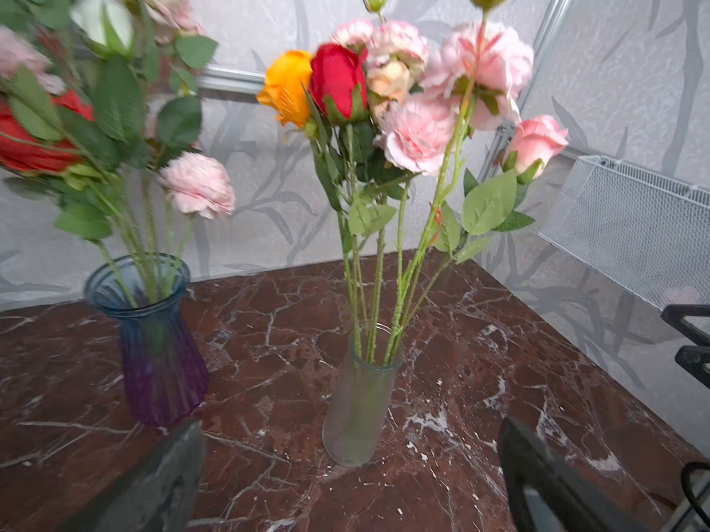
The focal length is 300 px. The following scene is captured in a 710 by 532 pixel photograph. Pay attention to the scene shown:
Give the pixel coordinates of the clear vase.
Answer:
[360,391]

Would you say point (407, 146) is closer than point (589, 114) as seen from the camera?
Yes

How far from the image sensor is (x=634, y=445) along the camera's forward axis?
555mm

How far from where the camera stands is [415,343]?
0.647 m

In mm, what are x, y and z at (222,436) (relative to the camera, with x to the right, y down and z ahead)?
(-195, 233, 435)

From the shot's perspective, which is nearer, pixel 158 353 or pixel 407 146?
pixel 407 146

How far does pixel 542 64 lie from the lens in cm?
77.4

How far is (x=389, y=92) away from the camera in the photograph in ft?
0.914

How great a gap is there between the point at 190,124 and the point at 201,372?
0.322 meters

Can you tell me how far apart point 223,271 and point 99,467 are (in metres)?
0.417

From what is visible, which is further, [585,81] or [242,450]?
[585,81]

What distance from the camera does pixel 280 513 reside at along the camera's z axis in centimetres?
38.0

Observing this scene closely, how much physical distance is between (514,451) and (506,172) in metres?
0.272

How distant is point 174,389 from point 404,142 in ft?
1.357

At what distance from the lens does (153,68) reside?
1.047 ft

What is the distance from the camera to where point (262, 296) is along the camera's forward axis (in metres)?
0.666

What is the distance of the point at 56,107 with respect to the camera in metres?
0.236

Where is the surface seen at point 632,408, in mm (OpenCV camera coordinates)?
(568, 273, 623)
